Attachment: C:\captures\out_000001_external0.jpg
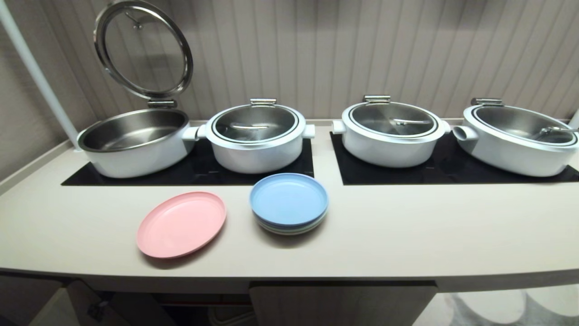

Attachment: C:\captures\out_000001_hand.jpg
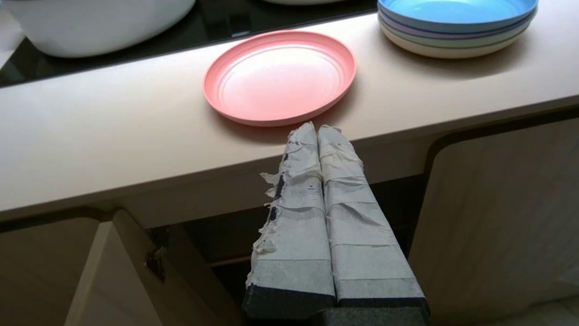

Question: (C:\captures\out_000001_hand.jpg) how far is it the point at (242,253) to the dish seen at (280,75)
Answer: Close to 0.426 metres.

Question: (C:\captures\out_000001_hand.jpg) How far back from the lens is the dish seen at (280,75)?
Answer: I'd say 0.462 metres.

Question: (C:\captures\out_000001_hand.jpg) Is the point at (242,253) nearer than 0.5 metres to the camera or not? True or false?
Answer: false

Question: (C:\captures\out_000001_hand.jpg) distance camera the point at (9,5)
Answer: Roughly 0.507 metres.

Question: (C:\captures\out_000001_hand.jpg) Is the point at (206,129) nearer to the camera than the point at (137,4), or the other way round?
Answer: That would be the point at (206,129).

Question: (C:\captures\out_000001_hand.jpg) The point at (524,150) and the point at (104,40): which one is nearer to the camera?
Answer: Pretty sure it's the point at (524,150).

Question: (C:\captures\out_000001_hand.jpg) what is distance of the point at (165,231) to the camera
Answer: Its depth is about 0.489 metres.

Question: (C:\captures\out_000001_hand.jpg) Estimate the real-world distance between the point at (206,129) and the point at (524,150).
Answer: roughly 0.394 metres

